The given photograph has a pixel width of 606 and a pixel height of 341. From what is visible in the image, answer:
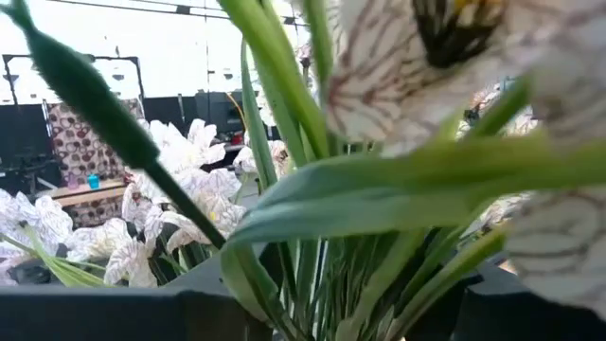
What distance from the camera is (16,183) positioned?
191.0 cm

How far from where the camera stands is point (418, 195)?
0.186ft

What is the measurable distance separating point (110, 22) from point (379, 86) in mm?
3287

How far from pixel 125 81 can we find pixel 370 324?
3.09m

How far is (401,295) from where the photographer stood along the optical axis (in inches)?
3.08

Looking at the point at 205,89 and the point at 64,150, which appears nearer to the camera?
the point at 64,150

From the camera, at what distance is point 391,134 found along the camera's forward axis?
5.4 cm

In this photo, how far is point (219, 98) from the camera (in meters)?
2.86

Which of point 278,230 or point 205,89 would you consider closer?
point 278,230

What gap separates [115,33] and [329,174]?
10.634ft

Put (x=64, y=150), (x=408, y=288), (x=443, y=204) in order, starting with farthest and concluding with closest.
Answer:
(x=64, y=150), (x=408, y=288), (x=443, y=204)

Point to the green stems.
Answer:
[312,275]

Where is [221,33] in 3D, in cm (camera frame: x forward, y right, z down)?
(287.7, -79.5, -131.7)

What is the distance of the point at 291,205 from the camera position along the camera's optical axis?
0.07m

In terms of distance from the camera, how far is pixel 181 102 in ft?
9.03

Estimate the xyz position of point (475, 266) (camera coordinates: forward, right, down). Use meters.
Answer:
(0.064, 0.036, 0.020)

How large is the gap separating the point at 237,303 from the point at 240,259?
12 millimetres

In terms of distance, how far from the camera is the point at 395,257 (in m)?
0.07
